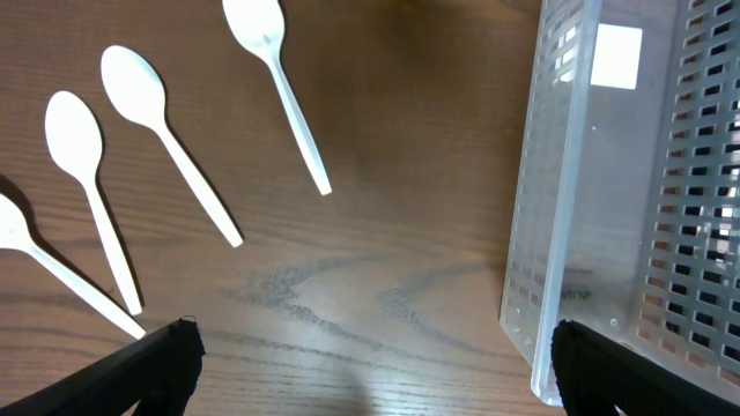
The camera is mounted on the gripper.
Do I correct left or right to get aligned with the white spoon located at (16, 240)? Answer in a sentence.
Relative to my fingers, the white spoon located at (16, 240) is on my left.
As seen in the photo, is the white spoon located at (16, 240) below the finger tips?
No.
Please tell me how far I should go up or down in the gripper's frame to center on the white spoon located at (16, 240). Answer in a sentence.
The gripper's vertical error to the white spoon located at (16, 240), expressed in its own frame, is 2.6 inches down.
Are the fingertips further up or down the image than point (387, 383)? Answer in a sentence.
The fingertips are further up in the image.
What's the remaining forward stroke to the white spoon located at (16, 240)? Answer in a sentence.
The approach depth from the fingertips to the white spoon located at (16, 240) is about 6.2 inches.
